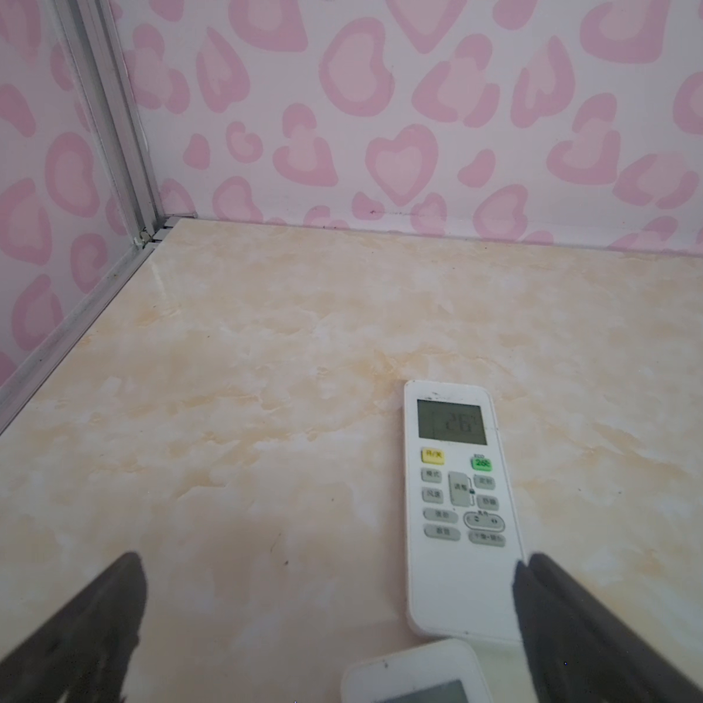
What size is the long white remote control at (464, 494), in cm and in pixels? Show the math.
Real size ~ 12.6 cm
Edges: (463, 385), (467, 639)
Size in the image = sqrt((467 - 463)**2 + (639 - 385)**2) = 254 px
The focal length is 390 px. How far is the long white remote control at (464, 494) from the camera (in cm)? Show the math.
Depth = focal length * real size / size in the image = 390 * 12.6 / 254 = 19.3 cm
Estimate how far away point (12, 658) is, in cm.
6.4
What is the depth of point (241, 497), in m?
0.214
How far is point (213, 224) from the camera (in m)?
0.427
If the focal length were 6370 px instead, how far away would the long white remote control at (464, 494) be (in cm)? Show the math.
Depth = focal length * real size / size in the image = 6370 * 12.6 / 254 = 316.0 cm
